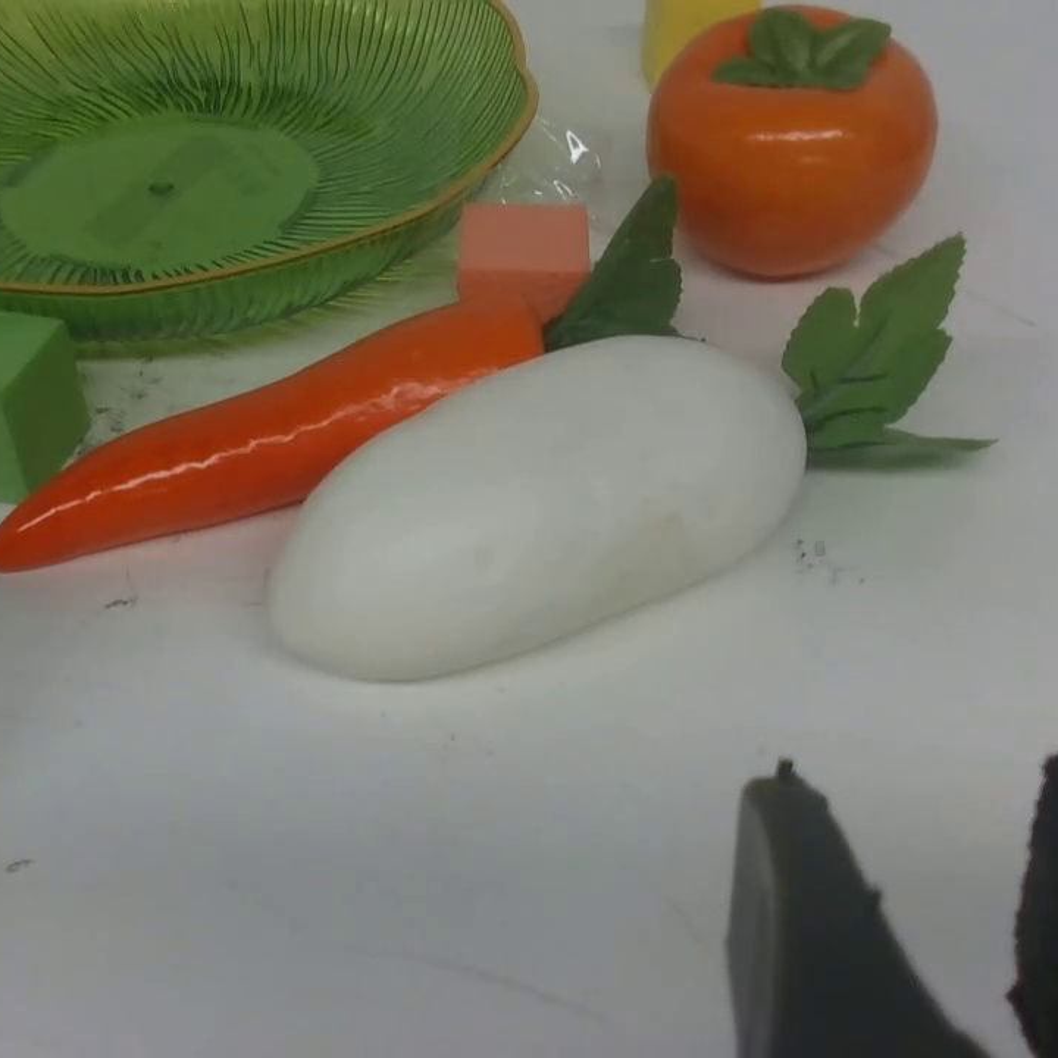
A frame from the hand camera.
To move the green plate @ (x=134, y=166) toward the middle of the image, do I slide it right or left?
right
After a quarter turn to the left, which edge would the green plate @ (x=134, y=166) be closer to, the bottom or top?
bottom
